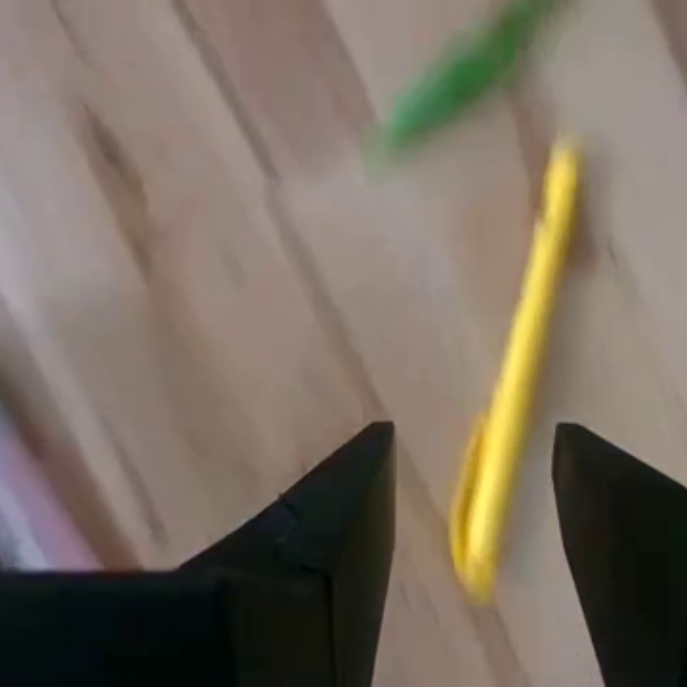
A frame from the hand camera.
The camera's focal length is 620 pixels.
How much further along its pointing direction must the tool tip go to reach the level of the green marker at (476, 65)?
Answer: 101 millimetres
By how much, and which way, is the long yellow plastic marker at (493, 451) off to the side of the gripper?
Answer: right 9 millimetres
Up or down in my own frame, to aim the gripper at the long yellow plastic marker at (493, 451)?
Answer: down
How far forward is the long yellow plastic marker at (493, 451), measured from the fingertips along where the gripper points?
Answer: 67 millimetres
